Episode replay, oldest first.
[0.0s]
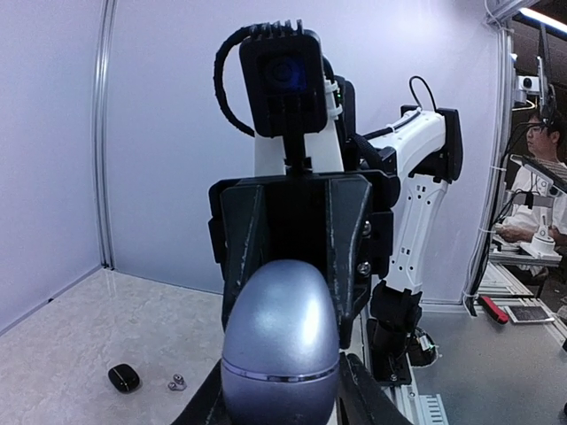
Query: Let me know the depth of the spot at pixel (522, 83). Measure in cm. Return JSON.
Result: {"result_cm": 53.6}
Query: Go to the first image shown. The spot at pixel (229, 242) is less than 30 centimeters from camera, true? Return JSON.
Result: {"result": true}
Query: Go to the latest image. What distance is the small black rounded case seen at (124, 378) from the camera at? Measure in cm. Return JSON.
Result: {"result_cm": 39.6}
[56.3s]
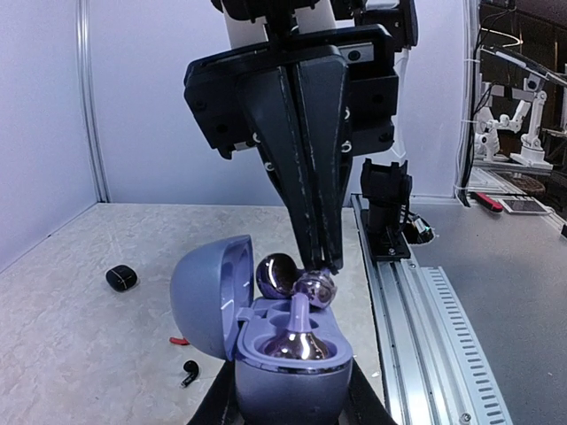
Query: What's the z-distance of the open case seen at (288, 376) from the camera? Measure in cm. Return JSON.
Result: {"result_cm": 5.9}
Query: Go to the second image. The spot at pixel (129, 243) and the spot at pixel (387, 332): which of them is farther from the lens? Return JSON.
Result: {"result": "spot at pixel (129, 243)"}
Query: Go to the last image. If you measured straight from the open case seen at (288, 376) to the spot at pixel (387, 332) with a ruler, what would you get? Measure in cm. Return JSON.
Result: {"result_cm": 33.9}
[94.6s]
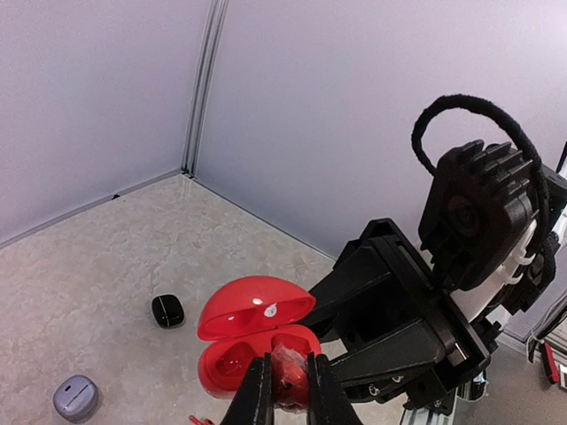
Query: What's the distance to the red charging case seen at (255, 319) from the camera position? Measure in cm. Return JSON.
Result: {"result_cm": 10.8}
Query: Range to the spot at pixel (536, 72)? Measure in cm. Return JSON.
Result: {"result_cm": 39.7}
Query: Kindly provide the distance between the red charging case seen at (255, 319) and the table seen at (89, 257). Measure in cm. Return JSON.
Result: {"result_cm": 50.4}
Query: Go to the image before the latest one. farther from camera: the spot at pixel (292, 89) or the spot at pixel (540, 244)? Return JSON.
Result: {"result": "spot at pixel (540, 244)"}
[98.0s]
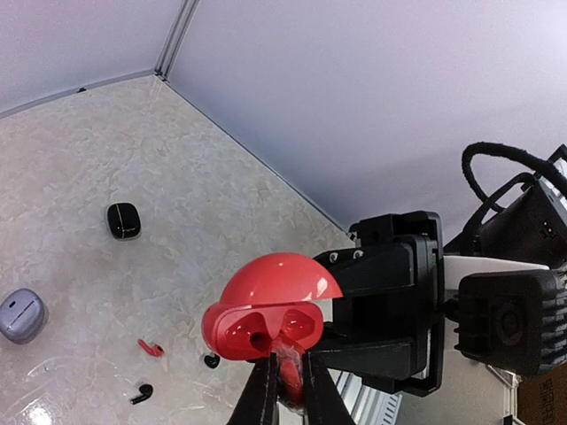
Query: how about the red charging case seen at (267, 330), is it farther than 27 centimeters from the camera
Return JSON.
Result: {"result": false}
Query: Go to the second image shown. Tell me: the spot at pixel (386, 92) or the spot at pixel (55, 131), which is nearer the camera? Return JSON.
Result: {"result": "spot at pixel (386, 92)"}
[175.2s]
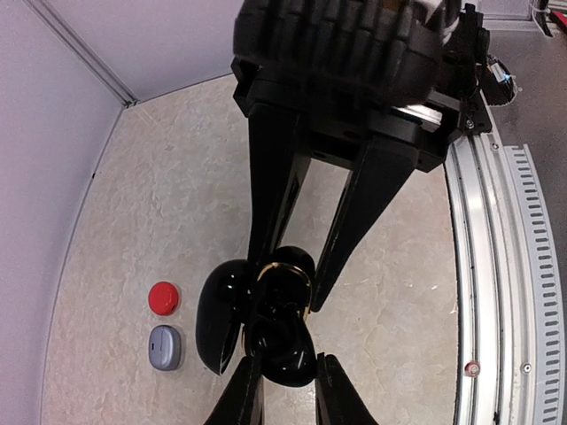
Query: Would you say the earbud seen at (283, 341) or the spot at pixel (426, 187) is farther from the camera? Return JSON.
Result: {"result": "spot at pixel (426, 187)"}
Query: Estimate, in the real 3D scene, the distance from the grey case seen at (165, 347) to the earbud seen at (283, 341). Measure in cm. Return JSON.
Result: {"result_cm": 33.3}
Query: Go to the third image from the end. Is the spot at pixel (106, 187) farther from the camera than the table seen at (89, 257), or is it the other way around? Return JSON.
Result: {"result": "spot at pixel (106, 187)"}
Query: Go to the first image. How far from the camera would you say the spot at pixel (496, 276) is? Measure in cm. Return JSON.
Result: {"result_cm": 86.2}
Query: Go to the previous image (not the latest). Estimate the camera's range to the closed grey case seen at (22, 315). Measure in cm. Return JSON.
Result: {"result_cm": 23.5}
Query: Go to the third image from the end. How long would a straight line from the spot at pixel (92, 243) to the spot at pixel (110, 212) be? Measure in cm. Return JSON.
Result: {"result_cm": 10.4}
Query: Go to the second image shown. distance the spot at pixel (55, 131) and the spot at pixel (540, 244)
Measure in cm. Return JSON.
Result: {"result_cm": 117.5}
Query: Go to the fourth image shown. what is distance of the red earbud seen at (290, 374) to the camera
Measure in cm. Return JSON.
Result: {"result_cm": 8.3}
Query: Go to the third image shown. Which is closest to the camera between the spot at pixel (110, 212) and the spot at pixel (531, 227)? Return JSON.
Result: {"result": "spot at pixel (531, 227)"}
